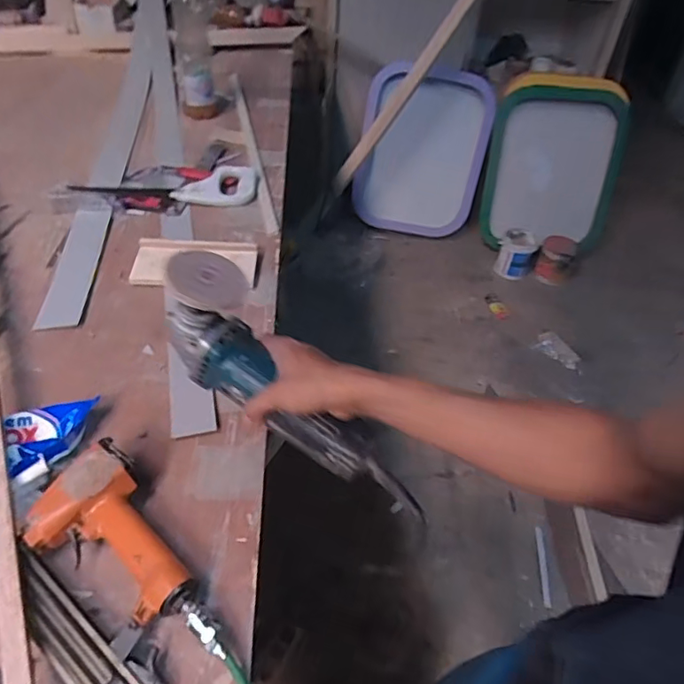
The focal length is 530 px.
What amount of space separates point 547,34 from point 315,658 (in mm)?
2583

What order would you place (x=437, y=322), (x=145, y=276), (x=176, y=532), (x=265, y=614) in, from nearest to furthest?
(x=176, y=532) < (x=145, y=276) < (x=265, y=614) < (x=437, y=322)

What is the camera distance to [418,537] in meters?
1.469

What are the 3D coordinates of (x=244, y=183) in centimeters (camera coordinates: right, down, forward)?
(-20.0, -32.6, 110.0)

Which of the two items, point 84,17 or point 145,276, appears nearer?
point 145,276

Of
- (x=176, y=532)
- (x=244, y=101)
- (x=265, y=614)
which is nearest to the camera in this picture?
(x=176, y=532)

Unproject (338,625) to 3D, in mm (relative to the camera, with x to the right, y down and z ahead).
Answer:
(-8, 703, 1319)

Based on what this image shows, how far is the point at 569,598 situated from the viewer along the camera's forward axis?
4.612ft

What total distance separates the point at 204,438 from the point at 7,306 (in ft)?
1.368

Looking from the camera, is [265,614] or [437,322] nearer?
[265,614]

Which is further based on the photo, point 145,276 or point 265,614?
point 265,614

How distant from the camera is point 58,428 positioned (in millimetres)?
652

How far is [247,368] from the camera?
515 millimetres

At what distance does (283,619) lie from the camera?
1280 millimetres

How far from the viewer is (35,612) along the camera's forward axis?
0.493m

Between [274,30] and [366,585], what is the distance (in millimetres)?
1726

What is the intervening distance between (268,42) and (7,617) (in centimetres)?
178.7

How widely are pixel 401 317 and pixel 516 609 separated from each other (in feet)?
3.544

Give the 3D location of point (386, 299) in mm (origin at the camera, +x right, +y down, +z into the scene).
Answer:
(180, -169, 2145)

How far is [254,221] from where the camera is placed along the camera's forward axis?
40.14 inches

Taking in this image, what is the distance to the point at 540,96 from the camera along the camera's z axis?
7.155ft

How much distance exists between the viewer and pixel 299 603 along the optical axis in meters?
1.328

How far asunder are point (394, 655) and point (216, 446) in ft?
3.059
